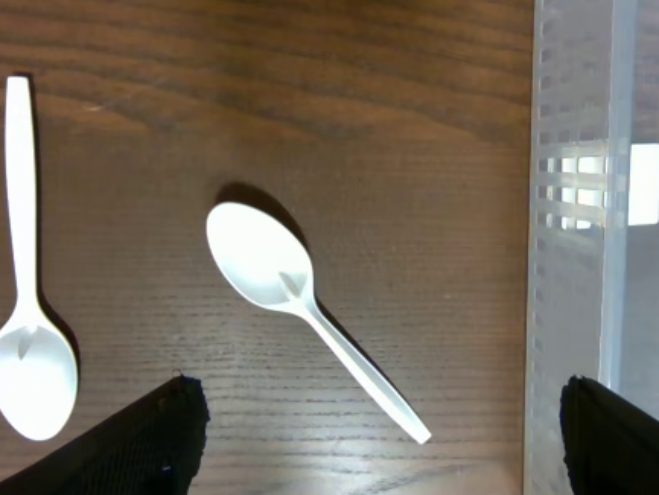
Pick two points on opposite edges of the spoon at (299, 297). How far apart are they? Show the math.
Real span ≈ 15.6 cm
Opposite edges: (212, 210), (418, 416)
Span in pixels = √((418 - 212)² + (416 - 210)²) = 291 px
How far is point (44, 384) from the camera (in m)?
0.234
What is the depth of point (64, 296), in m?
0.234
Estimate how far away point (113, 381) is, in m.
0.243
